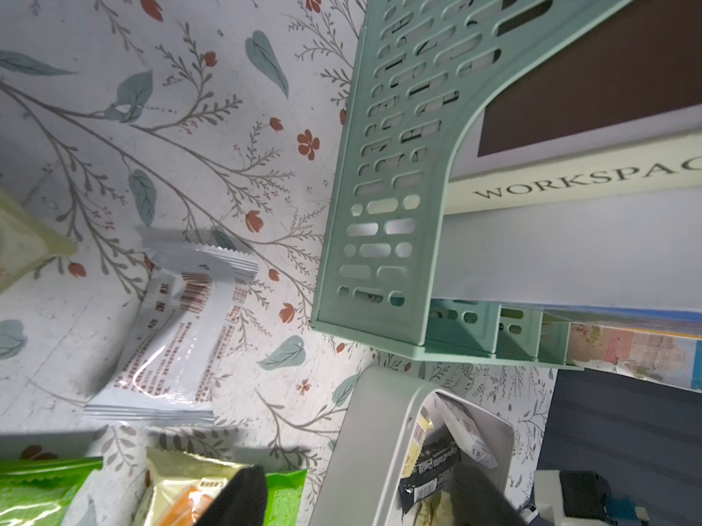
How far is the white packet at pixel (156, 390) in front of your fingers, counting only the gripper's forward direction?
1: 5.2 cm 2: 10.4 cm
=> 1: 5.2 cm
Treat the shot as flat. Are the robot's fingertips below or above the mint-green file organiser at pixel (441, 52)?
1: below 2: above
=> 1: below
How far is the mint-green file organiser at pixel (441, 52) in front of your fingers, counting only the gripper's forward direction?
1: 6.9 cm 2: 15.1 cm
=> 2: 15.1 cm
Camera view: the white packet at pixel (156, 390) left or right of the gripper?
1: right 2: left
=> 2: left
